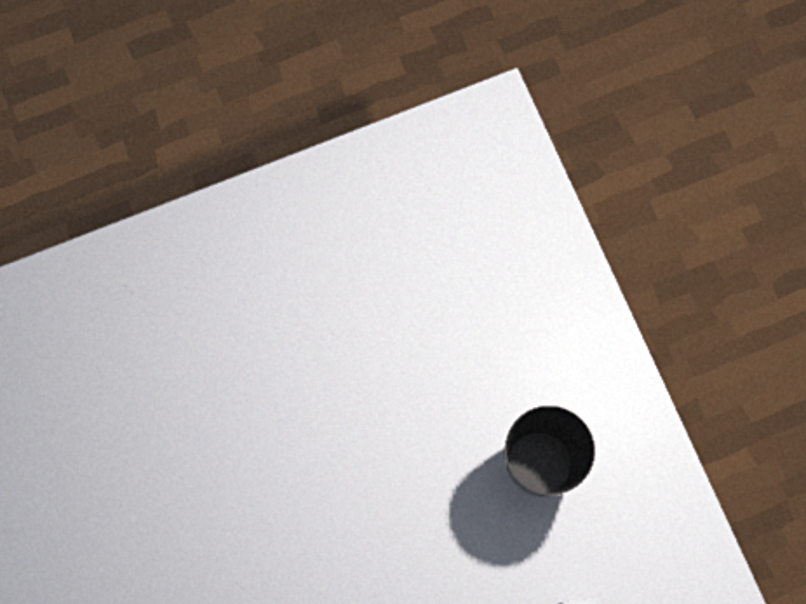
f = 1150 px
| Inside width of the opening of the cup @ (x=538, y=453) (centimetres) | 8.6 cm |
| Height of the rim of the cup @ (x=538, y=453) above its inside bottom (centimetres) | 10.8 cm |
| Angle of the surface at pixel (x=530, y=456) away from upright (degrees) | 90 deg |
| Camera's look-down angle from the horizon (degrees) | 75 deg |
